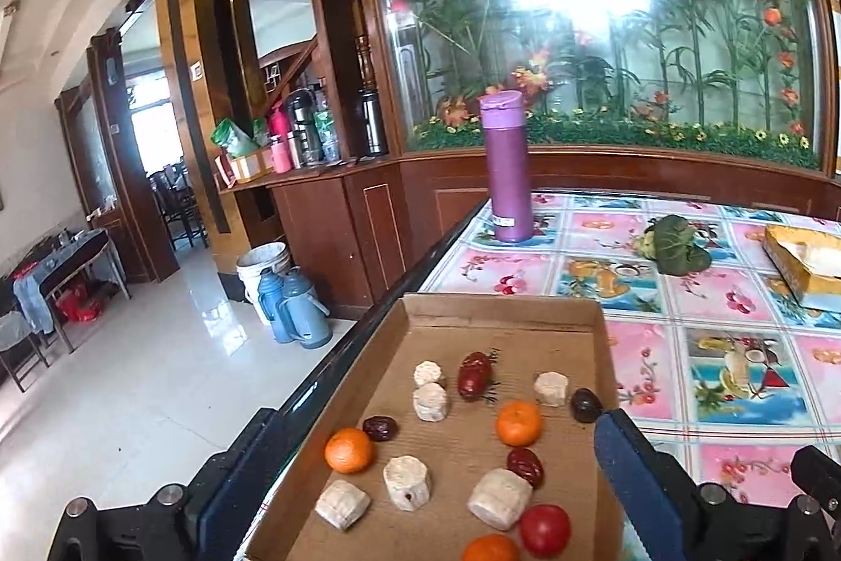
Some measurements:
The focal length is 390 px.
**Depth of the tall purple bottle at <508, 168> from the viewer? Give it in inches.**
20.7 inches

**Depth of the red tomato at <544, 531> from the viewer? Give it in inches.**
7.2 inches

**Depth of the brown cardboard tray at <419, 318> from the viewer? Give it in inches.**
16.5 inches

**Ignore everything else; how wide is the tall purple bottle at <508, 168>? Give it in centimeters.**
6.0 centimeters

